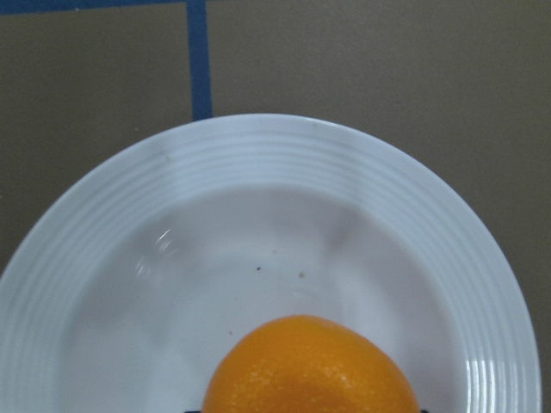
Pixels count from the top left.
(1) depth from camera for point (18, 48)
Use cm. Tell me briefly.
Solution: Point (18, 48) appears at a camera distance of 20.5 cm.
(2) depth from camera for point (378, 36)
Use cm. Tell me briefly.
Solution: The distance between the lens and point (378, 36) is 21.1 cm.
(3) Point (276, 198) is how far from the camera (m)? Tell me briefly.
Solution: Seen from the camera, point (276, 198) lies at a depth of 0.182 m.
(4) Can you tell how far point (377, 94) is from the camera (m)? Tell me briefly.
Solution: The distance between the lens and point (377, 94) is 0.207 m.
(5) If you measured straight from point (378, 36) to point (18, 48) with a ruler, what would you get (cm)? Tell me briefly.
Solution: The segment joining point (378, 36) and point (18, 48) has a length of 18.7 cm.
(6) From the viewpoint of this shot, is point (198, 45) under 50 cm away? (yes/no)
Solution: yes
